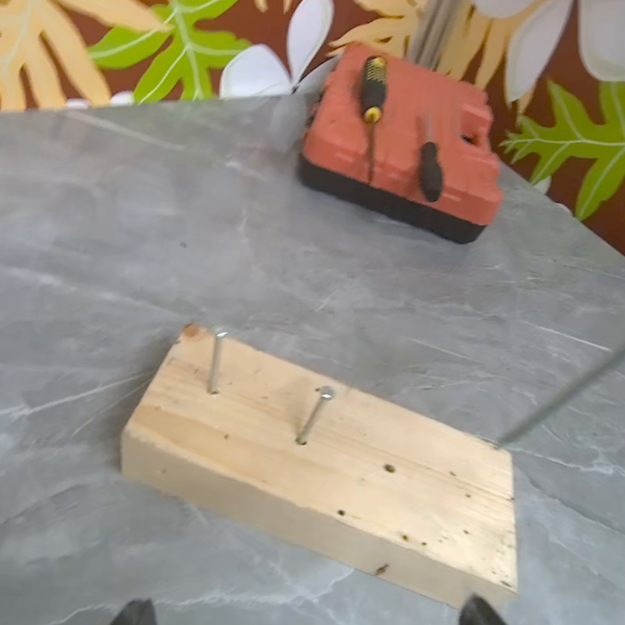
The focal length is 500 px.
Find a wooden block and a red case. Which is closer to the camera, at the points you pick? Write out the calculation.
Wooden block: at (393, 495), depth ≈ 25.4 cm
Red case: at (458, 216), depth ≈ 47.5 cm
Depths: 25.4 < 47.5
Closer to the camera: wooden block
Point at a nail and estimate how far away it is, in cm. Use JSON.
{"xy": [324, 399], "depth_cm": 23.4}
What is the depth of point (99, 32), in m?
0.477
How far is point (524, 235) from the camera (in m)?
0.549
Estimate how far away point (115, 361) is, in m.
0.311
